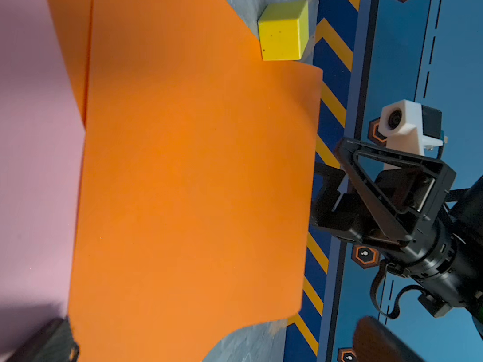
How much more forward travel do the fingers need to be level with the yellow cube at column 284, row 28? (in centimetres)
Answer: 16.5 cm
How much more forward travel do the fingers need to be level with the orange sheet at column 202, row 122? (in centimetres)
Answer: 8.9 cm
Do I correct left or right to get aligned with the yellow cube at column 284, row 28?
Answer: Right
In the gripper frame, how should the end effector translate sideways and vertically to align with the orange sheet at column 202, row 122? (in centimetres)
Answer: Left by 0.7 cm / up by 3.5 cm
